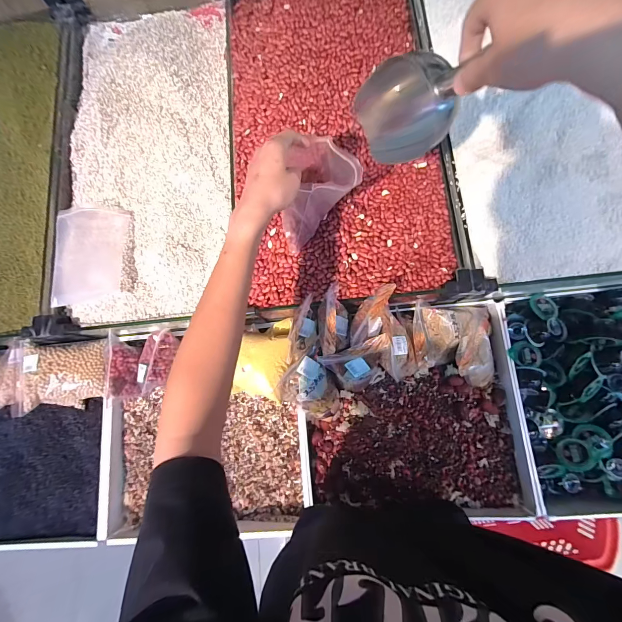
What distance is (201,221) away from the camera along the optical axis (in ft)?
2.197

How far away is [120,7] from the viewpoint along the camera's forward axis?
79.3 cm

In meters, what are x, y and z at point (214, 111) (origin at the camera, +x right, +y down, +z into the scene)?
(-0.213, -0.441, 0.706)

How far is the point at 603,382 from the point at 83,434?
1.056 meters

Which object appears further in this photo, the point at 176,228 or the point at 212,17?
the point at 212,17

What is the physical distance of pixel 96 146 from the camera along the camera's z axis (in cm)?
69.1

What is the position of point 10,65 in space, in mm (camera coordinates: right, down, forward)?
(-690, -563, 733)

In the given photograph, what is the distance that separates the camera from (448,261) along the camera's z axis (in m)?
0.584

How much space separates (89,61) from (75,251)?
1.669 feet

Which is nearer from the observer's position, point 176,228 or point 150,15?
point 176,228

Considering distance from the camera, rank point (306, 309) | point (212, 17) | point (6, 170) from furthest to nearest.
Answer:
point (212, 17), point (6, 170), point (306, 309)

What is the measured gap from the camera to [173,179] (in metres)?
0.677

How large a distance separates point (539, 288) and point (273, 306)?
1.725 feet

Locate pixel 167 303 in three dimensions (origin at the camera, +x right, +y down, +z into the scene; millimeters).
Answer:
(-285, -15, 636)

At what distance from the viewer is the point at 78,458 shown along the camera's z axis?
69.5cm

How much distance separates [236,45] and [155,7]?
11.77 inches

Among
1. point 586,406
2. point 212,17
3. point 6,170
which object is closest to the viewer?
point 586,406

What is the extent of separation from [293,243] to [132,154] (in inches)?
16.76

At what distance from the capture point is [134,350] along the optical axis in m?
0.675

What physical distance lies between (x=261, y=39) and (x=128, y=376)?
0.759 m

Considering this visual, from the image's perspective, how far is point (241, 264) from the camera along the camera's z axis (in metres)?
0.332

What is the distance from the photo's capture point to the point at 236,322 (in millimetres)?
324
